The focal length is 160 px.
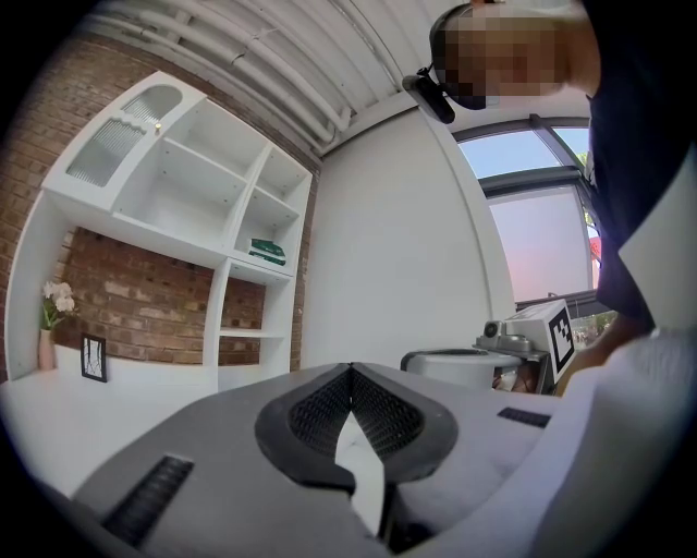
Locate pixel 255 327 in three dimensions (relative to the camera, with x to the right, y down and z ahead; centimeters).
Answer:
(-53.8, 28.3, 83.8)

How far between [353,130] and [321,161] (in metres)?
0.490

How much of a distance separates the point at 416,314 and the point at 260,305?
843mm

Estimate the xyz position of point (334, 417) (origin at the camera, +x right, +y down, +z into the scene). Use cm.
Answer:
(-0.9, 8.4, 8.1)

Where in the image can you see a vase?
[47, 328]

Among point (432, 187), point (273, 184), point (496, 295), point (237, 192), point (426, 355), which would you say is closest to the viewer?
point (426, 355)

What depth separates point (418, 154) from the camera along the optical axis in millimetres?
907

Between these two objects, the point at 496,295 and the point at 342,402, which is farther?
the point at 496,295

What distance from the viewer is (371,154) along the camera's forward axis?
1166mm

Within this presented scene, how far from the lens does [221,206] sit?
684 mm

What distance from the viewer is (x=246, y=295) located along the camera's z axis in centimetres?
83.0

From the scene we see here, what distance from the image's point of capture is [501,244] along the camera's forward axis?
0.550 m

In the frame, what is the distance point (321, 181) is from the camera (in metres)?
1.471

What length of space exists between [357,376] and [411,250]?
0.790 meters

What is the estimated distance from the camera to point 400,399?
0.061 meters

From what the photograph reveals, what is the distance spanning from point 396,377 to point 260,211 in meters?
0.942

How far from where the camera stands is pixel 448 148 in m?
0.786

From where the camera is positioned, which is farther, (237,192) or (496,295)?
(237,192)
